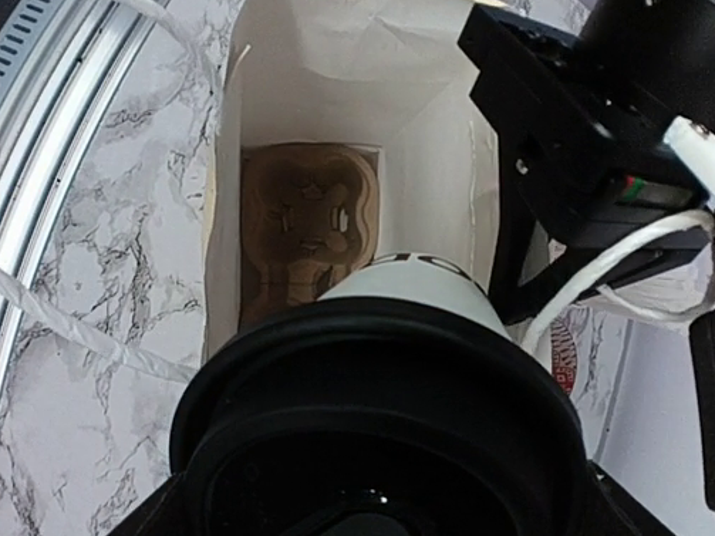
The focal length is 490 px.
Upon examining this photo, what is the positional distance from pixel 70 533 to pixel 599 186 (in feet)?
1.44

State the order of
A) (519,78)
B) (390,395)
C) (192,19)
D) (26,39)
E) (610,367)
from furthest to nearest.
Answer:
(610,367)
(192,19)
(26,39)
(519,78)
(390,395)

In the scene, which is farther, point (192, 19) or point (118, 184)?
point (192, 19)

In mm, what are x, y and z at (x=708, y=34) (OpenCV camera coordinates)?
(77, -51, 80)

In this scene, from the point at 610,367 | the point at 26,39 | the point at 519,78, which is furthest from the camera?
the point at 610,367

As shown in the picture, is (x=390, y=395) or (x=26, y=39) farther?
(x=26, y=39)

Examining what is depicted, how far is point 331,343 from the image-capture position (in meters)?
0.08

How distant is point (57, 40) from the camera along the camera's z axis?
13.08 inches

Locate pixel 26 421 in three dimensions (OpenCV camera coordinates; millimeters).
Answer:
(-261, 122, 314)

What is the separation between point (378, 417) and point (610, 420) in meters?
0.69

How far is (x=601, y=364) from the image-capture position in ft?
2.02

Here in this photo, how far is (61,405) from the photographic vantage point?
1.078 ft

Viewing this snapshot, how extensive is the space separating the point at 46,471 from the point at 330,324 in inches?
14.74

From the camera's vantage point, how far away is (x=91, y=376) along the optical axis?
342 mm

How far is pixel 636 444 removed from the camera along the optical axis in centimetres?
59.2

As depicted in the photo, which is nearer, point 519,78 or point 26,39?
point 519,78

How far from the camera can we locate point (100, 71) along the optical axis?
0.35 metres

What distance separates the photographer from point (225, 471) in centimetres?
7.8

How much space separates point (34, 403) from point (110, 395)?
0.210 feet

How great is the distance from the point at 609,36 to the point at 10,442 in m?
0.44

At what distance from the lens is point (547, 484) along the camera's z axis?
0.08 m

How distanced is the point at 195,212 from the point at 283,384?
336mm

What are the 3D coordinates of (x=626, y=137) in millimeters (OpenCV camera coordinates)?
(54, -26, 86)
